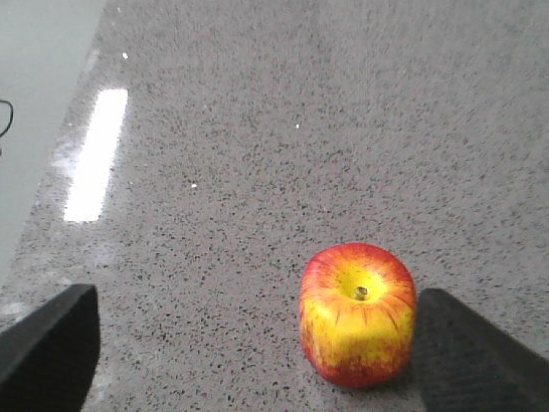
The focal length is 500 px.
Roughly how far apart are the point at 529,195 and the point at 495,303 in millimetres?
107

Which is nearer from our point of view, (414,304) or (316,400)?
(414,304)

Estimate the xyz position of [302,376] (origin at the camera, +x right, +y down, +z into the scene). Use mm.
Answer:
(16, 103, 302)

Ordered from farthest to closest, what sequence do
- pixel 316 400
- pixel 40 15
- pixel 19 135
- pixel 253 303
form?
pixel 40 15 → pixel 19 135 → pixel 253 303 → pixel 316 400

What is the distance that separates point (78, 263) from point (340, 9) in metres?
0.406

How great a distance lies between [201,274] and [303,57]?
10.73 inches

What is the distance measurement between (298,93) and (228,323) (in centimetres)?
24.3

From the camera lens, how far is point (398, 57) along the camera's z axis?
20.05 inches

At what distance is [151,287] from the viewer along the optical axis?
0.341 metres

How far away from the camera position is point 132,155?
0.425m

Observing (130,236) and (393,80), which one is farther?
(393,80)

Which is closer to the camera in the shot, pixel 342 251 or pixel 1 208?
pixel 342 251

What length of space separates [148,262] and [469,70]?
1.174ft

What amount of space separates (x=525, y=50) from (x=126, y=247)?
43.5 centimetres

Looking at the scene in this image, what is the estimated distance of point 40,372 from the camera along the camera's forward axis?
8.9 centimetres

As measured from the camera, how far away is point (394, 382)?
0.299m

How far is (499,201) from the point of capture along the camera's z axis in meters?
0.386

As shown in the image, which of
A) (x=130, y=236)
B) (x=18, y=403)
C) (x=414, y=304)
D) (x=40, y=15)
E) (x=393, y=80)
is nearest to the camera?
(x=18, y=403)

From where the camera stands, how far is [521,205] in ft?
1.260

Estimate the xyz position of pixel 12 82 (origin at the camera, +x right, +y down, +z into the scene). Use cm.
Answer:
(-101.6, -47.9, 190.5)

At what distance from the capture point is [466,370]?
97mm

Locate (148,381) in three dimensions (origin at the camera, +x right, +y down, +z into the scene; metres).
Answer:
(-0.076, 0.106, 0.300)

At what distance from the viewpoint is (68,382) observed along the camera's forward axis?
0.333 ft
